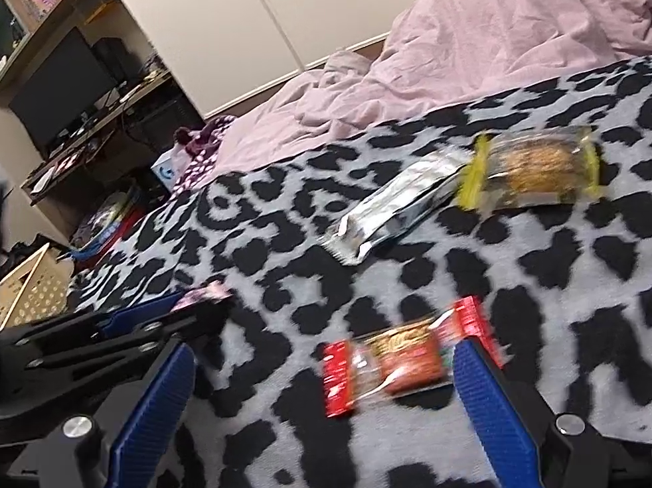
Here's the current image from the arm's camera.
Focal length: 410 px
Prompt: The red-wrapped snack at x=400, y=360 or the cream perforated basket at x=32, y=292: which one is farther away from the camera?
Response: The cream perforated basket is the farther one.

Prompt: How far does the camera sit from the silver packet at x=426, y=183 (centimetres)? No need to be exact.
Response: The depth is 21 cm.

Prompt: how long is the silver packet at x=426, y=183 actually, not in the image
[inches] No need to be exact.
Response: My estimate is 4 in.

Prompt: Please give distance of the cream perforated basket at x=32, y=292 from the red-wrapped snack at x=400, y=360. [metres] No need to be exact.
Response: Around 0.40 m, point to point.

